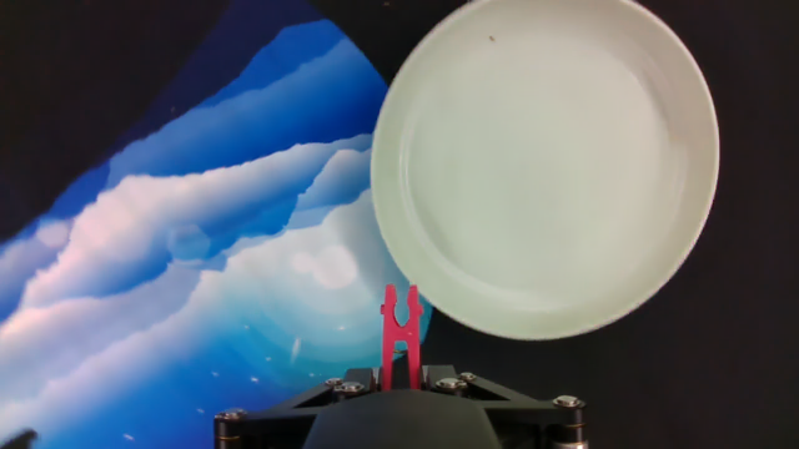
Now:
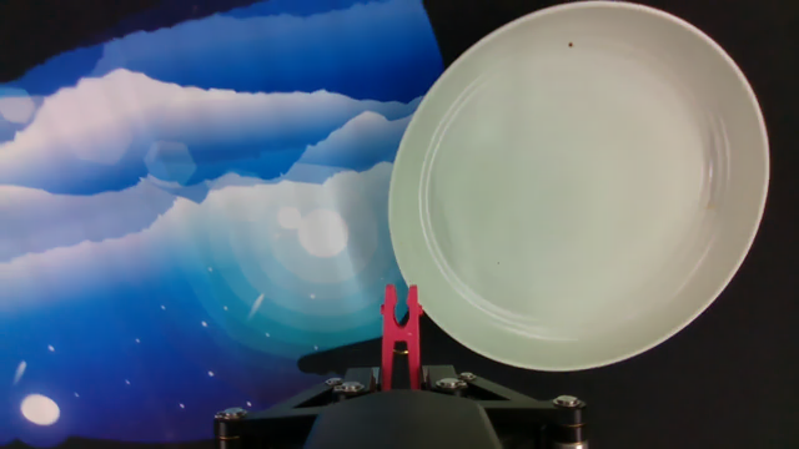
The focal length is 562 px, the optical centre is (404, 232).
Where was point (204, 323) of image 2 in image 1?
[253, 378]
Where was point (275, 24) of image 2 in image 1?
[242, 102]
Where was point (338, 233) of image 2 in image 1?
[347, 264]
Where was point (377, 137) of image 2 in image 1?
[355, 169]
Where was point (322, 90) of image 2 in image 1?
[297, 144]
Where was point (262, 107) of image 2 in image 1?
[251, 174]
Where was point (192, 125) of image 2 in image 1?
[198, 206]
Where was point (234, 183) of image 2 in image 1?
[247, 246]
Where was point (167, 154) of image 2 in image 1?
[183, 237]
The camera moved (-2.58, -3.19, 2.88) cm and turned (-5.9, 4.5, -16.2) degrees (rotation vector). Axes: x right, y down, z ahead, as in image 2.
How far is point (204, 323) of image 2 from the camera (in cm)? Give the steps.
In image 1: (253, 378)
Lens distortion: small
Without the rotation = (253, 378) rotated by (5.9, -4.5, 16.2) degrees = (181, 267)
Disparity in y = 267 - 323 = -56 px
Pixels from centre = 267 - 232 = 35 px
Depth = (focal length × move down - pixels from centre × move ahead) / disparity = (562 × (-3.19) - 35 × 2.88) / (-56) = (-1792.78 - 100.8) / (-56) = -1893.58 / (-56) = 33.8 cm
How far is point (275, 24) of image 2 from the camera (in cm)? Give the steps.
In image 1: (242, 102)
Lens distortion: small
Without the rotation = (242, 102) rotated by (5.9, -4.5, 16.2) degrees = (241, -13)
Disparity in y = -13 - 24 = -37 px
Pixels from centre = -13 - 232 = -245 px
Depth = (focal length × move down - pixels from centre × move ahead) / disparity = (562 × (-3.19) - (-245) × 2.88) / (-37) = (-1792.78 - (-705.6)) / (-37) = -1087.18 / (-37) = 29.4 cm
